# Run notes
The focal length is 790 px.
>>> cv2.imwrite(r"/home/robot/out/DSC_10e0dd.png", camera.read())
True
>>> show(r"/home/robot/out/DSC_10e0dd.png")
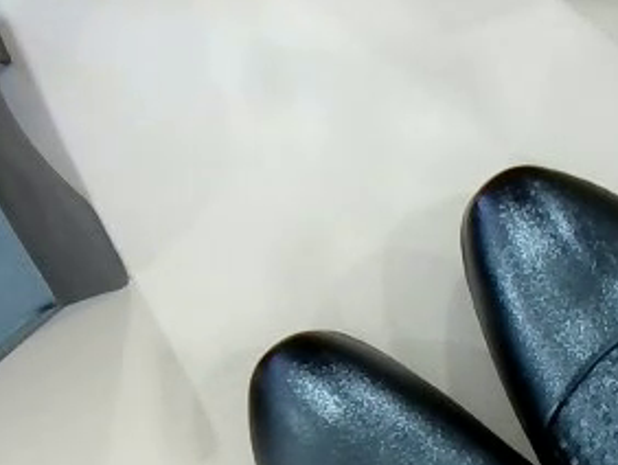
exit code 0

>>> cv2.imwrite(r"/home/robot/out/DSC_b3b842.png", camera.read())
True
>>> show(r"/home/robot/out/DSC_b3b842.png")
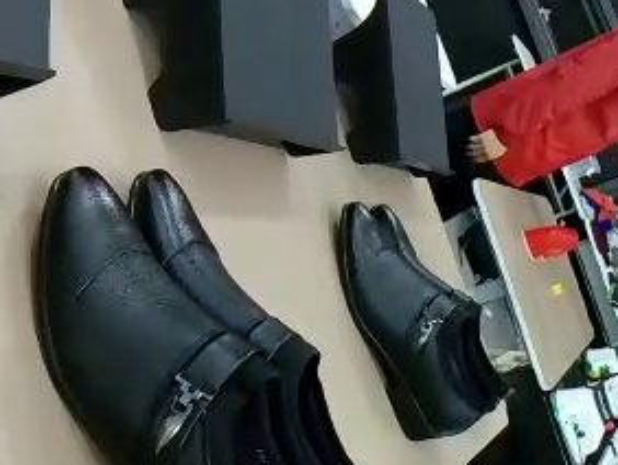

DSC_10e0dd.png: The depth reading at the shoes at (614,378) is 19 cm.
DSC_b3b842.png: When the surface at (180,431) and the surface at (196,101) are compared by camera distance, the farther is the surface at (196,101).
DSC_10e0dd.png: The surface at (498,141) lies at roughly 27 cm from the camera.
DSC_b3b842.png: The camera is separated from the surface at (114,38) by 63 cm.
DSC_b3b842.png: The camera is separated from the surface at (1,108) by 49 cm.
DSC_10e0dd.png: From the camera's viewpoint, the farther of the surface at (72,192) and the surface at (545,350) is the surface at (72,192).
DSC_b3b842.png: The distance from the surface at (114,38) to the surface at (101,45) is 2 cm.
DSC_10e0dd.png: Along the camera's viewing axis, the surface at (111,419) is 28 cm out.
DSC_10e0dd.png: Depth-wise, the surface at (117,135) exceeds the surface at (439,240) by 4 cm.
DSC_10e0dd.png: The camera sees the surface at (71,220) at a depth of 28 cm.
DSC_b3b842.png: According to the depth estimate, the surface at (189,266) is 52 cm from the camera.
